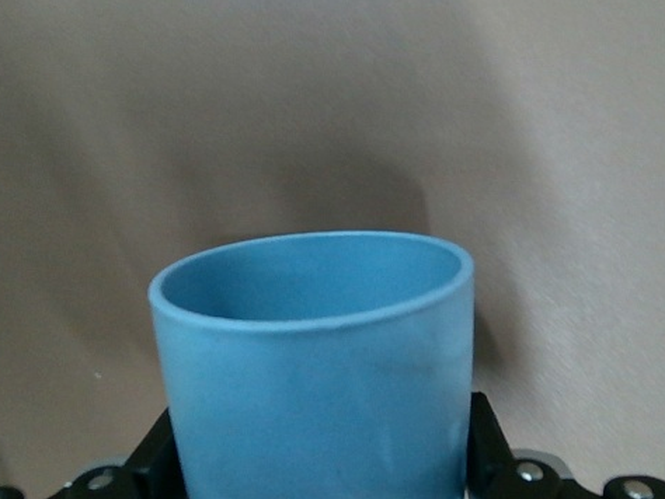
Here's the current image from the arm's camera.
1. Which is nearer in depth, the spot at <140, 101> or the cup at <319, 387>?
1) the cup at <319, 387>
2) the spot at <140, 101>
1
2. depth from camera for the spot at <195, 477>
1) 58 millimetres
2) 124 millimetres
2
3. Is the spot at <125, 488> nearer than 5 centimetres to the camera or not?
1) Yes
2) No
2
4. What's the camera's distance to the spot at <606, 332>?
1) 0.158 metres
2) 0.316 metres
1
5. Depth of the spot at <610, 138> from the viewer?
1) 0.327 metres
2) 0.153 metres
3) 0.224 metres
2
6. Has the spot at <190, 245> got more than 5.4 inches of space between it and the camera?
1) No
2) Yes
2
